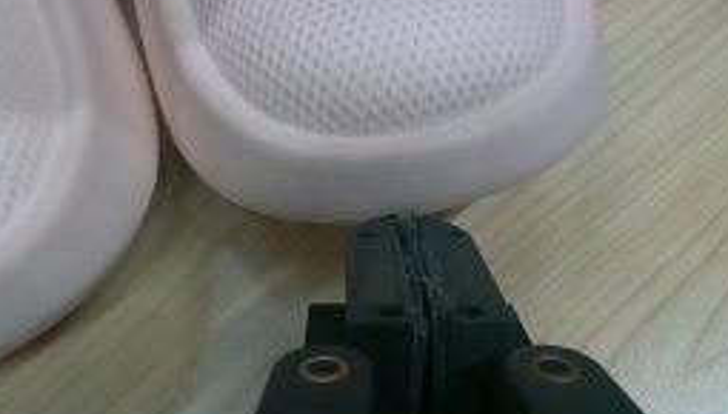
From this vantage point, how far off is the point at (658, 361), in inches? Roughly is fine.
The z-distance from the camera to the point at (658, 361) is 5 in.

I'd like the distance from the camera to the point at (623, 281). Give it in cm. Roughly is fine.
The z-distance from the camera to the point at (623, 281) is 14 cm.

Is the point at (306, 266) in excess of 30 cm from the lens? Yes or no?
No

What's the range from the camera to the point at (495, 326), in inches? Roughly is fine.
The camera sees the point at (495, 326) at a depth of 3 in.

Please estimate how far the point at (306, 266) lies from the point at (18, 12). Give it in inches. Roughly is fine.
A string stretched from the point at (306, 266) to the point at (18, 12) would measure 3 in.

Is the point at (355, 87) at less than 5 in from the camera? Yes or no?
Yes

